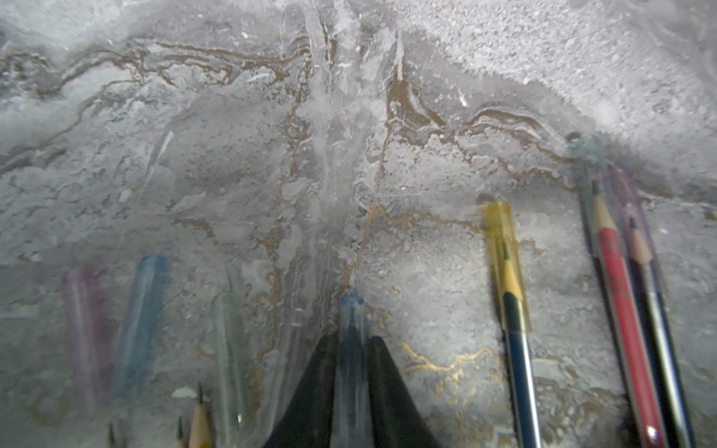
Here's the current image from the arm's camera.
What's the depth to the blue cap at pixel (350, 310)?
roughly 9.7 centimetres
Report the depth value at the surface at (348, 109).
roughly 10.6 centimetres
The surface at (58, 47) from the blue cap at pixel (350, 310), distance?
roughly 15.8 centimetres
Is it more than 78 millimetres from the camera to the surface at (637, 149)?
yes
